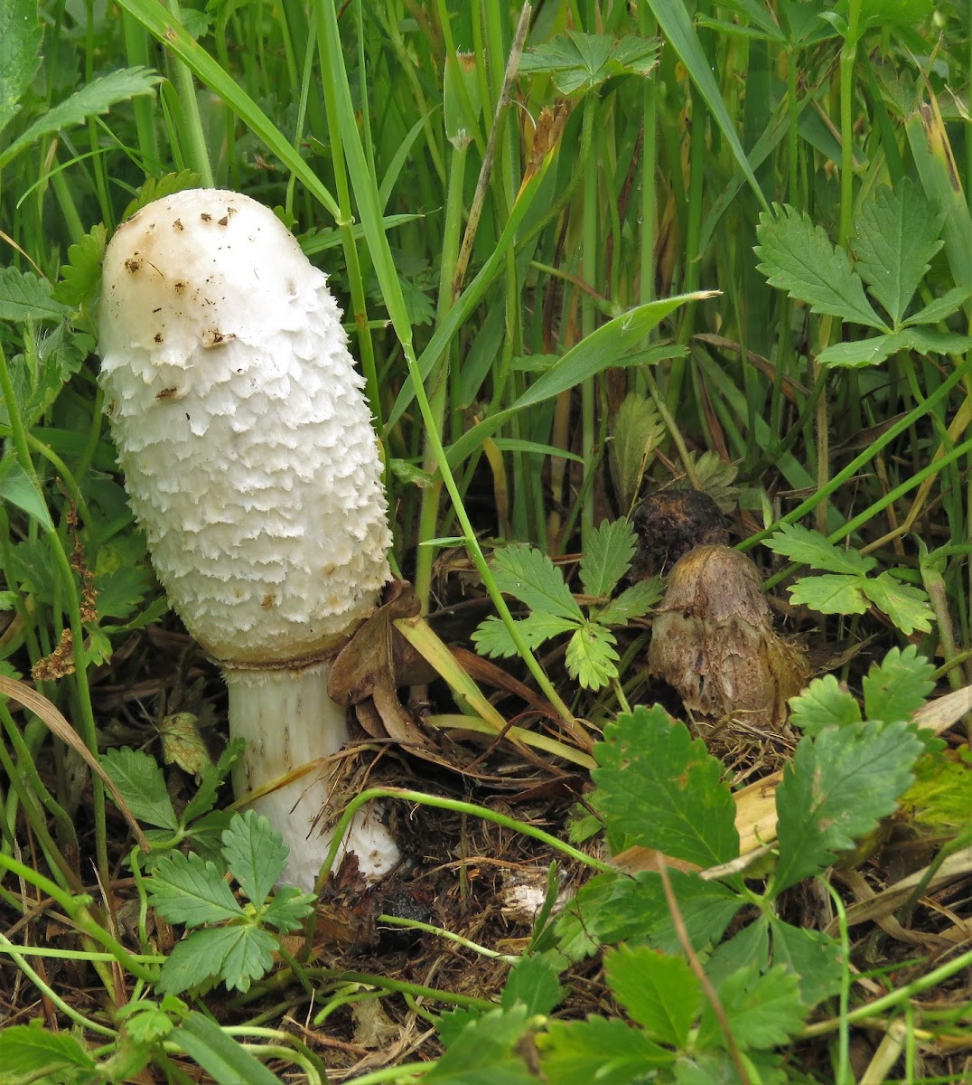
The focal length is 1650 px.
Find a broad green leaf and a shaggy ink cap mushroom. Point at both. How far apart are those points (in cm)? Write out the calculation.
Broad green leaf: pixel (576, 365), depth ≈ 38.2 cm
Shaggy ink cap mushroom: pixel (250, 476), depth ≈ 37.3 cm
Gap in the image plane ≈ 7.9 cm
Depth gap = 38.2 - 37.3 = 0.9 cm
Straight-line distance = √(gap in the image plane² + depth gap²) = √(7.9² + 0.9²) = 8.0 cm
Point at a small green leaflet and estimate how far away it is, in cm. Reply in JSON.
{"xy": [839, 793], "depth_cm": 31.0}
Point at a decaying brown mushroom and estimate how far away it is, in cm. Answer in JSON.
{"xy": [724, 641], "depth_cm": 38.9}
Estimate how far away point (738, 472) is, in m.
0.442
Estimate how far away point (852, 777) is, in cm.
31.0
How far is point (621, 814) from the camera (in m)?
0.320
